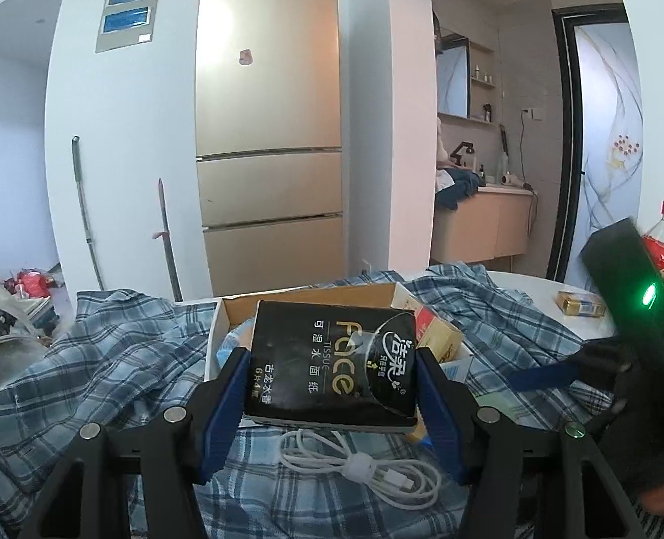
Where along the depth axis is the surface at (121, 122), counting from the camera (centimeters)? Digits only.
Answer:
116.9
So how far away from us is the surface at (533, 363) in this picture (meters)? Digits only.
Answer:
0.281
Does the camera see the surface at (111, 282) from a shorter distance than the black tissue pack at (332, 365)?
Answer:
no
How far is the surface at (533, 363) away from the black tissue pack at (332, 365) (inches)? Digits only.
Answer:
11.4
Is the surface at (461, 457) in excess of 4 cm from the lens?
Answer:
yes
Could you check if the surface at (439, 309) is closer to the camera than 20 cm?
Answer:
no
